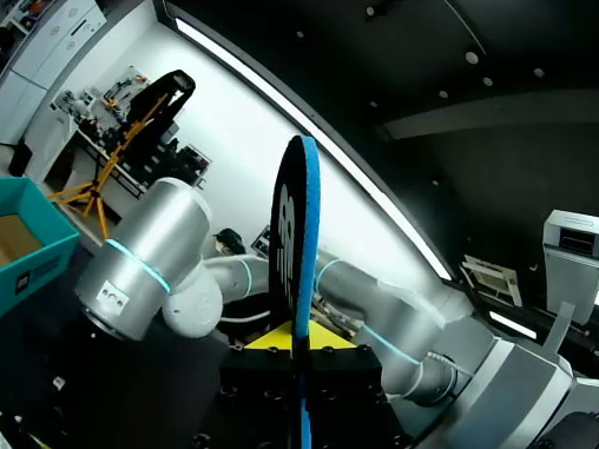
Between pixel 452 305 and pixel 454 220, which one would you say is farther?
pixel 452 305

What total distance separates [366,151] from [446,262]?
2.531m

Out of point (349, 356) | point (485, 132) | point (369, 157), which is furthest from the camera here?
point (369, 157)

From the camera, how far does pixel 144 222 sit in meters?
0.225

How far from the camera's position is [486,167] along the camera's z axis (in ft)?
7.245

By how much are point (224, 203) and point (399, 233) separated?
2781 mm

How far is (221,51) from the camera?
2370 millimetres

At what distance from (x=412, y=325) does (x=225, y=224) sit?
2880mm

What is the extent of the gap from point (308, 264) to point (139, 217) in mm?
218

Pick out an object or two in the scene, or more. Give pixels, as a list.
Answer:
- insole [300, 245]

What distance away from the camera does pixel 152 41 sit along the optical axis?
2301mm

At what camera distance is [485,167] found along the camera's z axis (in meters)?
2.223

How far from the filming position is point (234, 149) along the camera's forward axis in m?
2.910

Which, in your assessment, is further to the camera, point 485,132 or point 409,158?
point 409,158

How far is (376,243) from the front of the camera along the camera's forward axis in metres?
3.793

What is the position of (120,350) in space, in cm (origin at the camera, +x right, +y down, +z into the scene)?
(-46.4, 32.4, 46.0)

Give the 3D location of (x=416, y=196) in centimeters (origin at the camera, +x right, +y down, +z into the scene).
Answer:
(177.9, -43.3, 347.8)

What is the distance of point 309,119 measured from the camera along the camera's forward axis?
2816 millimetres
